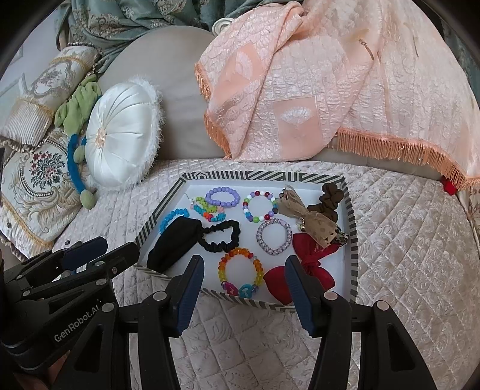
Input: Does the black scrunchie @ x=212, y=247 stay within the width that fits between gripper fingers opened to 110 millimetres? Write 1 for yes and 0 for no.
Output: 1
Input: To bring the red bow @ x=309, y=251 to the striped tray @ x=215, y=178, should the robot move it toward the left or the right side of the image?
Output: Left
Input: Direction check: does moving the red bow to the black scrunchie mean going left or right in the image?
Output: Left
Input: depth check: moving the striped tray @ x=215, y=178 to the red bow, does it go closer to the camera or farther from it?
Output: Closer
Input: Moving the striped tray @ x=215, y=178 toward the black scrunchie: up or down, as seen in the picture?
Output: Down
